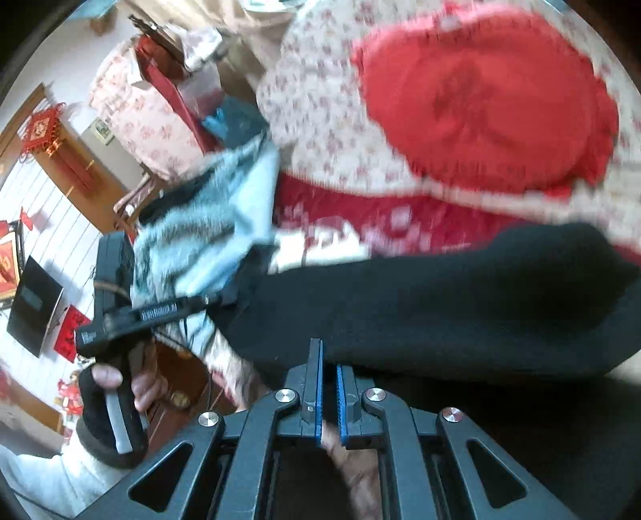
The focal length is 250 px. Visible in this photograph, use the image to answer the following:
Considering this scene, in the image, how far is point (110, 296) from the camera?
15.7 cm

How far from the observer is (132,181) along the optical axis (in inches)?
50.26

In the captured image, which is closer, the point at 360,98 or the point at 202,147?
the point at 360,98

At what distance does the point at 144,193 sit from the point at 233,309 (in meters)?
1.380

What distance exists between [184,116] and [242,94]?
1.146ft

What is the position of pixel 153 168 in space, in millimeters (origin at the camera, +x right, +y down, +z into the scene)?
(-1065, -729, 1163)

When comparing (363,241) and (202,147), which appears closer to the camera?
(363,241)

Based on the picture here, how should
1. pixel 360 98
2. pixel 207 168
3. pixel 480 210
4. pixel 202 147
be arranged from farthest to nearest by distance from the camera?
pixel 202 147, pixel 207 168, pixel 360 98, pixel 480 210

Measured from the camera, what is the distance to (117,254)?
0.167 metres

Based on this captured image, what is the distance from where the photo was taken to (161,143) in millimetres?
1066

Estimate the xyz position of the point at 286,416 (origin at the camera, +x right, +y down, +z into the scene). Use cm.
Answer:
(-1.2, 4.4, 7.3)

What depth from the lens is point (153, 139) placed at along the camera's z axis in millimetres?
1032

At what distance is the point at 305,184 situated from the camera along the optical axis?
511 millimetres

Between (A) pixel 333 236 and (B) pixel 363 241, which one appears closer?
(B) pixel 363 241

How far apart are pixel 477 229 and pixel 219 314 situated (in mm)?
302

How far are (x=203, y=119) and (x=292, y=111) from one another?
40.5cm

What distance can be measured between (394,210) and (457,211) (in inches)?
3.42

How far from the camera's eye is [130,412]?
0.154 metres

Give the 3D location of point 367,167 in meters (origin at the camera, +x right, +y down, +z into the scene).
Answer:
(0.103, -0.264, 0.512)

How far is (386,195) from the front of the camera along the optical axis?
0.369 m

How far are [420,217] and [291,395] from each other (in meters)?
0.276

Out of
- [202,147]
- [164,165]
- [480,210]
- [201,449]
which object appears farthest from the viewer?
[164,165]

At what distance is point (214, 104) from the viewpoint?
0.708 m
